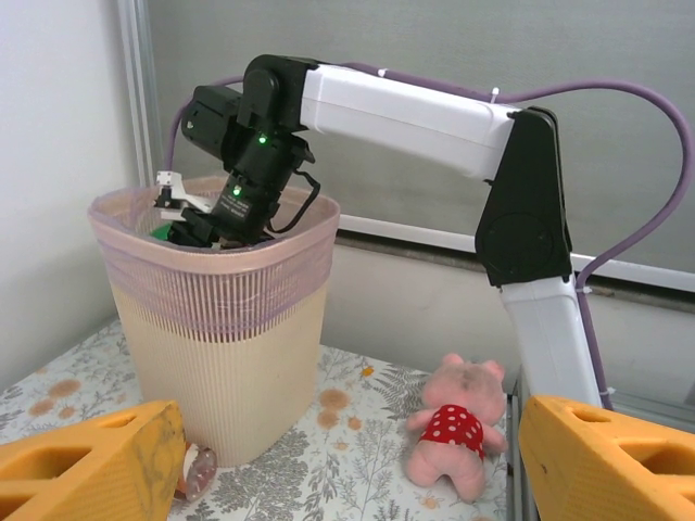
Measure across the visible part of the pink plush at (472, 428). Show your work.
Actual size ≈ 11.4 cm
Endpoints: (419, 411), (505, 440)
Apparent size = √((505 − 419)² + (440 − 411)²) = 91 px
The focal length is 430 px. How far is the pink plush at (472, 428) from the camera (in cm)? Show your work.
Depth = focal length × actual size ÷ apparent size = 430 × 11.4 ÷ 91 = 53.9 cm
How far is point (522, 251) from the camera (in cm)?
32.2
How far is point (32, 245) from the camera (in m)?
0.676
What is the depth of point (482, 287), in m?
0.775
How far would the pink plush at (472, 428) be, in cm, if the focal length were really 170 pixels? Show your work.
Depth = focal length × actual size ÷ apparent size = 170 × 11.4 ÷ 91 = 21.3 cm
